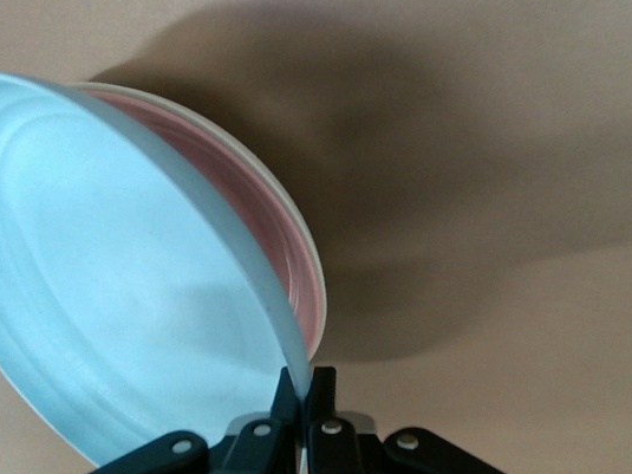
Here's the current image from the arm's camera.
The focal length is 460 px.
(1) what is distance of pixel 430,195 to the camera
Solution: In camera coordinates, pixel 430,195 has a depth of 8.0 inches.
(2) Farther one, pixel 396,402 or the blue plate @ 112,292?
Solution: Out of pixel 396,402 and the blue plate @ 112,292, the one further from the camera is pixel 396,402.
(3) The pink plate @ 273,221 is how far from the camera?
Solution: The distance between the lens and the pink plate @ 273,221 is 6.9 inches.
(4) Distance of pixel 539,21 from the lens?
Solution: The depth of pixel 539,21 is 6.1 inches.
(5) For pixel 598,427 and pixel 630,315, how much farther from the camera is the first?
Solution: Subtracting the depth of pixel 630,315 from that of pixel 598,427 gives 1.7 inches.
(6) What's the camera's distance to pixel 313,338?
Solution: As far as I can tell, pixel 313,338 is 8.0 inches from the camera.
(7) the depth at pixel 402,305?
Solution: From where the picture was taken, pixel 402,305 is about 9.5 inches away.
